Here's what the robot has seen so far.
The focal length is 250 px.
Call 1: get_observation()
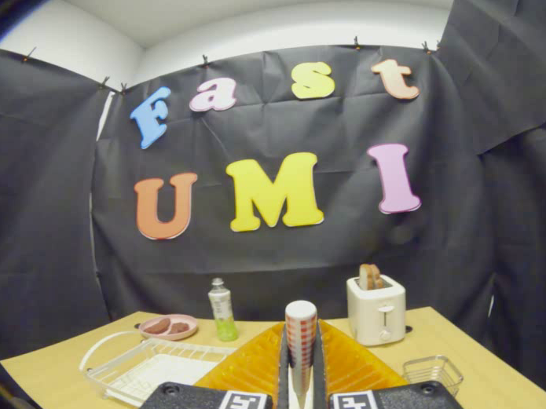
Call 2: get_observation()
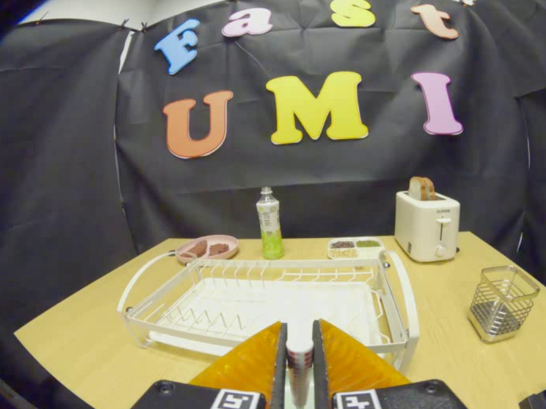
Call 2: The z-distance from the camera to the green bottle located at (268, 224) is 68.4 centimeters.
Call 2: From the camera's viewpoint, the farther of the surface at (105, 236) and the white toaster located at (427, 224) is the surface at (105, 236).
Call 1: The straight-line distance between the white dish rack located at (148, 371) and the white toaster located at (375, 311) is 55.6 centimeters.
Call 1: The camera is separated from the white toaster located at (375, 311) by 49.2 centimeters.
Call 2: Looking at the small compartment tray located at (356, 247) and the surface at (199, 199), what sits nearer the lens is the small compartment tray located at (356, 247).
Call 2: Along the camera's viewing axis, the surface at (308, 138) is 86.1 centimeters out.
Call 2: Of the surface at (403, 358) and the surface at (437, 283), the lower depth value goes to the surface at (403, 358).
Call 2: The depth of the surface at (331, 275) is 52.9 centimeters.
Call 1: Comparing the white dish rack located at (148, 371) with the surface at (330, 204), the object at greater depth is the surface at (330, 204).
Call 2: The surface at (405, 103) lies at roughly 77.0 centimeters from the camera.
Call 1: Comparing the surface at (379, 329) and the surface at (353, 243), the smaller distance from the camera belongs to the surface at (379, 329).
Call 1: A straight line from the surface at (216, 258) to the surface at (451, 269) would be 90.7 centimeters long.
